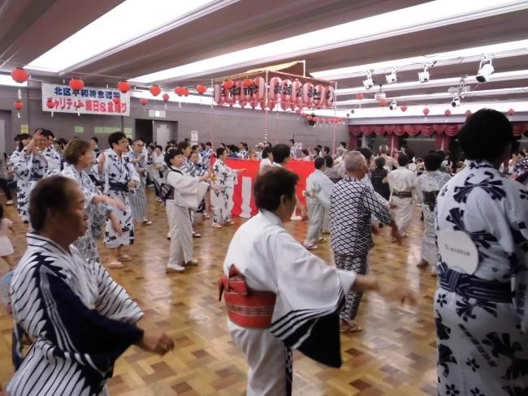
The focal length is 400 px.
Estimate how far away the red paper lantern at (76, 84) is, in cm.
835.2
